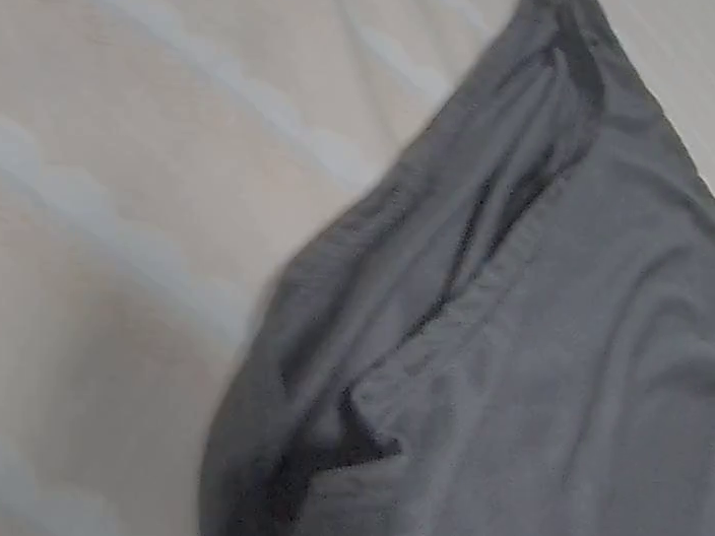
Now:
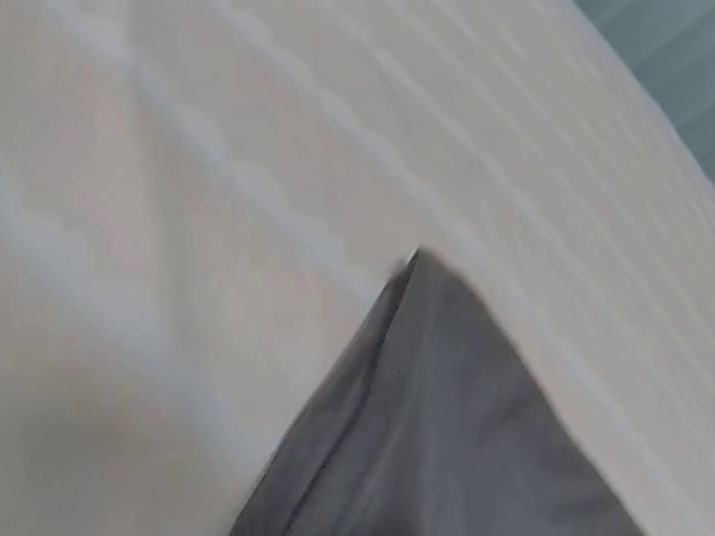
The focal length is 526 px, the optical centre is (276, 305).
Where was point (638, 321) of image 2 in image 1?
[639, 5]
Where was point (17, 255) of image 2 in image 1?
out of view
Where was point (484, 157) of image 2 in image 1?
out of view
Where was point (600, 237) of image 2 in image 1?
out of view
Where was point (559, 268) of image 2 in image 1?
out of view
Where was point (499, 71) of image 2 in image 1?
out of view
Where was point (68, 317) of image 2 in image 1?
out of view
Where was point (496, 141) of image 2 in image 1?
out of view
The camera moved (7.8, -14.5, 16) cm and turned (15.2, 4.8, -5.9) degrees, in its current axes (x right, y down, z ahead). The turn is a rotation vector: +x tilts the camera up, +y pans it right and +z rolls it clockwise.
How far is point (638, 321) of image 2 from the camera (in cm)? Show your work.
In image 1: (639, 5)
Lens distortion: too large to triangulate
Estimated depth: about 32.6 cm
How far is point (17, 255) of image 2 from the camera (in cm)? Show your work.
In image 1: out of view, so can't triangulate
Estimated depth: about 12.8 cm
